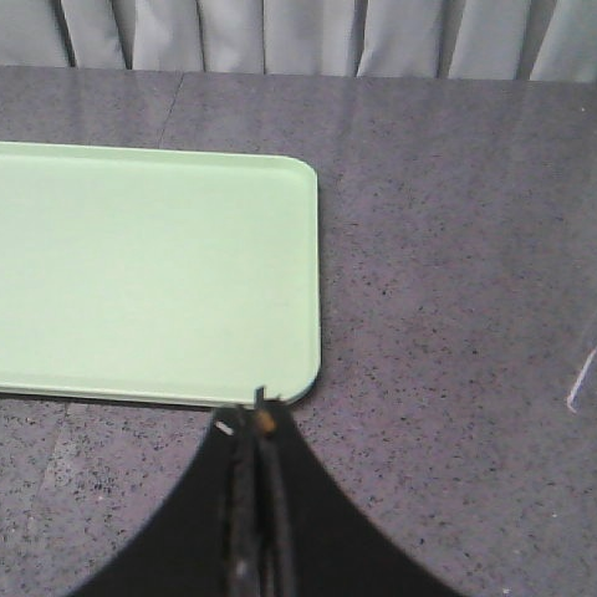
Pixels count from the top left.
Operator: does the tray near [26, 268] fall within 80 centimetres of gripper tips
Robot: yep
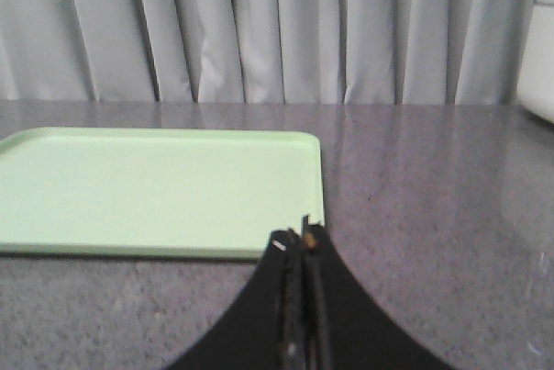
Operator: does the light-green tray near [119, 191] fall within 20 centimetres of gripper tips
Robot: nope
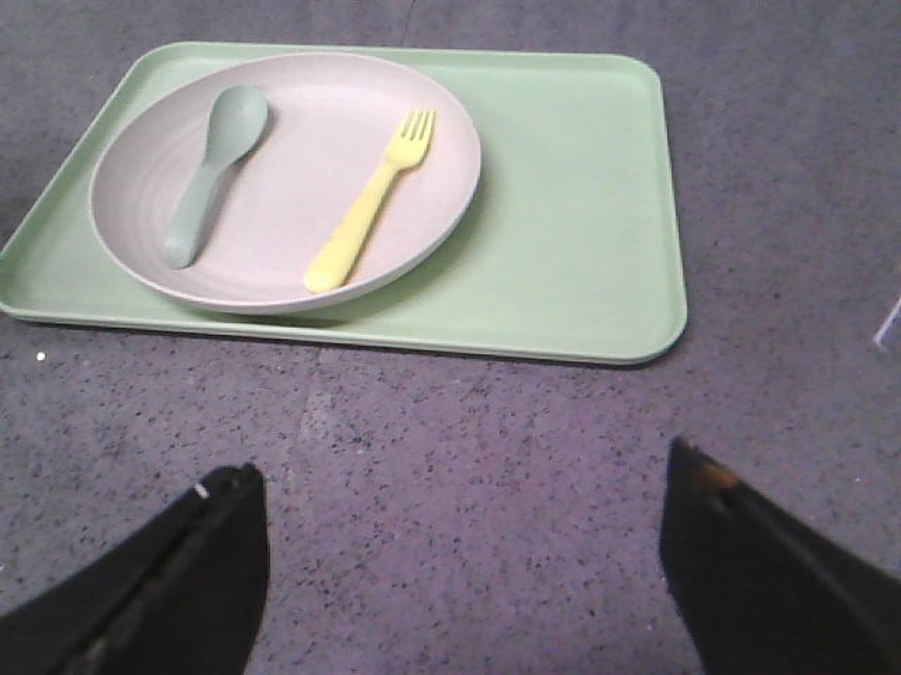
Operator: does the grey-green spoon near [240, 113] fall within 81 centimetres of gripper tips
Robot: yep
